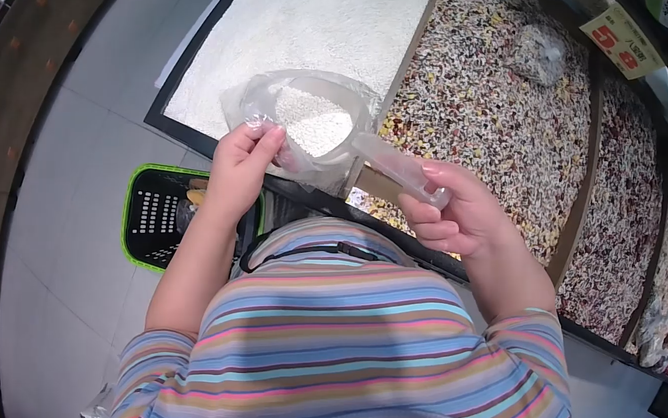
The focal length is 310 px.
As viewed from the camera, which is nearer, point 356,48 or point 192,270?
point 192,270

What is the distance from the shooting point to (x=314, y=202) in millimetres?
540

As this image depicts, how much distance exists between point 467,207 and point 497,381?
14.8 cm

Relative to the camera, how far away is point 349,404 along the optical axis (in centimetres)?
17.3

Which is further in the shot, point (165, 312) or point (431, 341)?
point (165, 312)

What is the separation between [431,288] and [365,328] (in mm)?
82

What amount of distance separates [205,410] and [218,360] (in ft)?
0.154

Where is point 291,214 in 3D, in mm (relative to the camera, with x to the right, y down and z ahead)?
(-181, 22, 1313)

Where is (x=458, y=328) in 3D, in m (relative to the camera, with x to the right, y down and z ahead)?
(0.117, 0.110, 0.255)

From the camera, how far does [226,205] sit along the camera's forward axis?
28.8 centimetres

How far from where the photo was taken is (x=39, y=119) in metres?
1.159

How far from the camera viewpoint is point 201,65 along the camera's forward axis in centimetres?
51.5

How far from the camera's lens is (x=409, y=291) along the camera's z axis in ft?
0.903

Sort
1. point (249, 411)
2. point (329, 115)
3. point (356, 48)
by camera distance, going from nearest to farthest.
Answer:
point (249, 411) < point (329, 115) < point (356, 48)

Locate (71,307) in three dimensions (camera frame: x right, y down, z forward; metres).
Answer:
(-1.494, 0.595, 1.247)

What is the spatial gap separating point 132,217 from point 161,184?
18.3 centimetres

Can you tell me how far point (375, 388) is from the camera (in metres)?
0.186

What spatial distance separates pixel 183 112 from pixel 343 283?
0.451 metres

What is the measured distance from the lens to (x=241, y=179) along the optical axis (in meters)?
0.285

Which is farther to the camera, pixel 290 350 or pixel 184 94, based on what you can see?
pixel 184 94

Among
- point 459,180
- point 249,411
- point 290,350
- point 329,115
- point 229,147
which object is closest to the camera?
point 249,411

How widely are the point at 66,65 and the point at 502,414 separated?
7.016 feet

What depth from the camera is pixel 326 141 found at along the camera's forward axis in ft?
1.235
